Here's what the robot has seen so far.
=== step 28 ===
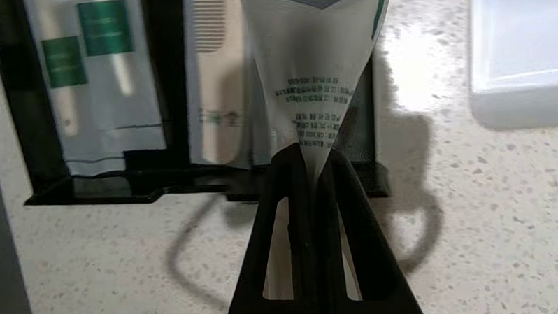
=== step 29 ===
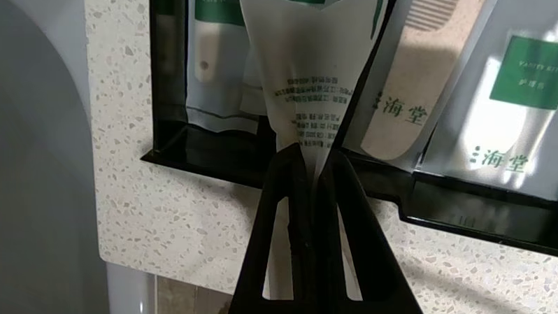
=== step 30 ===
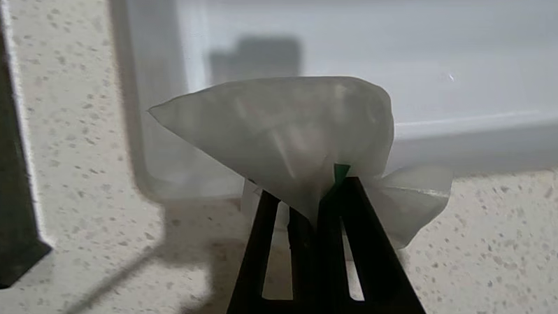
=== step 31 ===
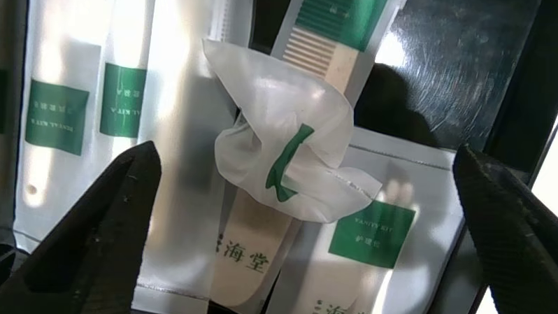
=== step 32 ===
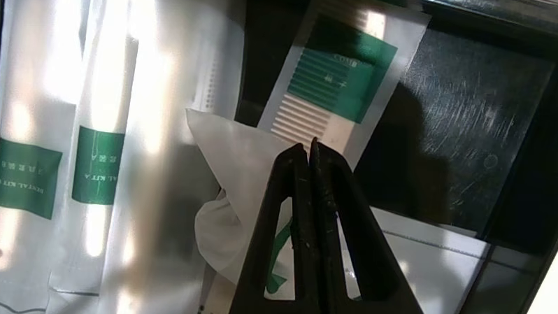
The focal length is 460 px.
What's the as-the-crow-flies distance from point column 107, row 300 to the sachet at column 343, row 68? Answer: 131mm
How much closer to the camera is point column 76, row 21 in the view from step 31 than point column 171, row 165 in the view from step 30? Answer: 57mm
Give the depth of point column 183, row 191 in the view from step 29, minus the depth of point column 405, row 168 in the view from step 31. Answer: 97mm
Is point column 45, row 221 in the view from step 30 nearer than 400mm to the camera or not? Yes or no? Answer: yes
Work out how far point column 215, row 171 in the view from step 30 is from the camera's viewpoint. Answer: 240mm
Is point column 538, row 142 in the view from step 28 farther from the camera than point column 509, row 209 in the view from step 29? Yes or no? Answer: yes
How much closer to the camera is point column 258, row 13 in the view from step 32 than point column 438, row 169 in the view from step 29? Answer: 63mm
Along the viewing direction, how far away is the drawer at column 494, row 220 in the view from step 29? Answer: 207mm
